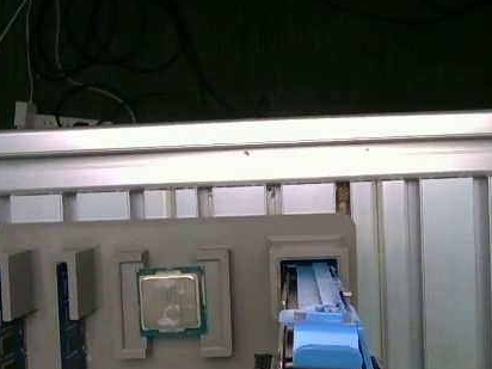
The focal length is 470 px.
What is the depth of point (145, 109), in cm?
112.2
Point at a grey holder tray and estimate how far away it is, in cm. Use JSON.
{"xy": [234, 240], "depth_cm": 26.9}
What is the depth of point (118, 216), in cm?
27.6
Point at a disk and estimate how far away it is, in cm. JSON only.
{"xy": [323, 334], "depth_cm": 13.0}
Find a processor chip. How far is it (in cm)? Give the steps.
Location: (172, 300)
Edge pixels: (137, 303), (204, 300)
Size in pixels = sqrt((204 - 137)^2 + (303 - 300)^2) = 67 px
Physical size: about 3.7 cm
Depth = focal length * physical size / size in pixels = 470 * 3.7 / 67 = 26.0 cm
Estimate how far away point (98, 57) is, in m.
1.125
